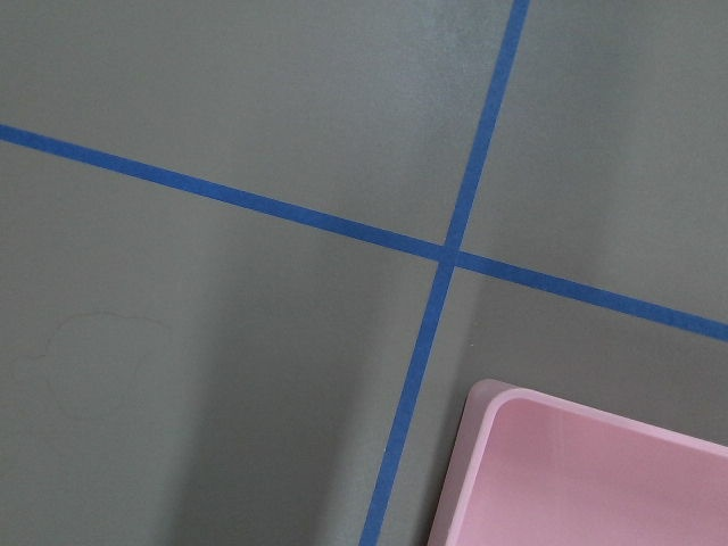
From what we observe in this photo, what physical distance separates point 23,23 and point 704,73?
43.9cm

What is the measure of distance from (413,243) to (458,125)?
7.9 cm

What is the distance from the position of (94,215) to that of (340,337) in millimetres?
177

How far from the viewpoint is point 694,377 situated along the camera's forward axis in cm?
31.2

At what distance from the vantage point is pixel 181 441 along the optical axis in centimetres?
32.8

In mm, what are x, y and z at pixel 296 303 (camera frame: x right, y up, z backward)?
(-43, -20, -328)

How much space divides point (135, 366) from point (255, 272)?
0.316 feet

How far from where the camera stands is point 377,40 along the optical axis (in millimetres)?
334

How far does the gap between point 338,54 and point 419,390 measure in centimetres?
21.7

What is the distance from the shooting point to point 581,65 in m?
0.325

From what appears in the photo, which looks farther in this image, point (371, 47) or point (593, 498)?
point (371, 47)

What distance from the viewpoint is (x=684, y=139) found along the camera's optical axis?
1.049 ft

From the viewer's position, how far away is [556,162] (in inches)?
12.72

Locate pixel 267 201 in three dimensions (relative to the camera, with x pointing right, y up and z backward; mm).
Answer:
(-62, 44, -332)

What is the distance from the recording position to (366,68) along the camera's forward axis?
33.3 centimetres

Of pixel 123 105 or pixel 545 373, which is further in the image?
pixel 123 105

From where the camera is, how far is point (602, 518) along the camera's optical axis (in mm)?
308

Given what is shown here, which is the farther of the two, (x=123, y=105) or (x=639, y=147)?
(x=123, y=105)

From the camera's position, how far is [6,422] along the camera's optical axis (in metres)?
0.335

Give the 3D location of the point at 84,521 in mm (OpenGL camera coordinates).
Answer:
(-176, -157, -328)

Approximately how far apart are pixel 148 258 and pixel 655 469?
334 millimetres
